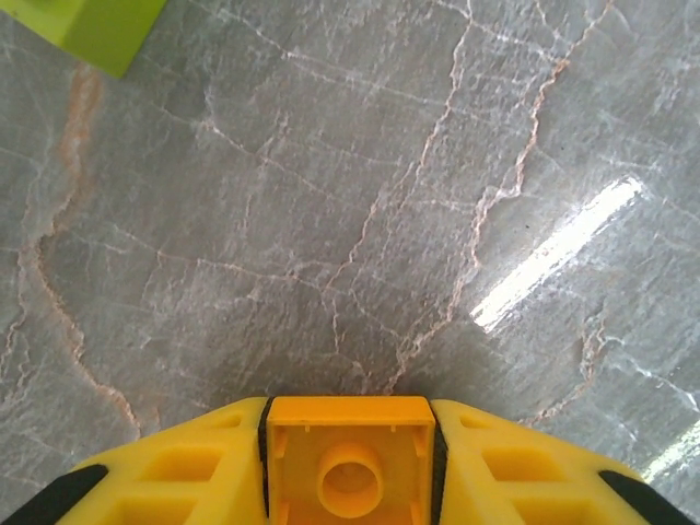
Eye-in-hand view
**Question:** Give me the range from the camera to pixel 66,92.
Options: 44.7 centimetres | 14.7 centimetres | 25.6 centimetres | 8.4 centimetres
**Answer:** 8.4 centimetres

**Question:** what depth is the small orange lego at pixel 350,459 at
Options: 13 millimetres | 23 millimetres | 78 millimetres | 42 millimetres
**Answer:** 78 millimetres

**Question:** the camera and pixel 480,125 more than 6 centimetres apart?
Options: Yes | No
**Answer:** Yes

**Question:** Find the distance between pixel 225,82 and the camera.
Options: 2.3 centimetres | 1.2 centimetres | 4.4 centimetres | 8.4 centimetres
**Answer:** 8.4 centimetres

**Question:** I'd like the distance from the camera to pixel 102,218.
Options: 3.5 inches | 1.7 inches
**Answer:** 3.5 inches

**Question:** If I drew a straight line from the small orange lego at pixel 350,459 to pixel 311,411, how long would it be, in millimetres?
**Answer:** 11 millimetres

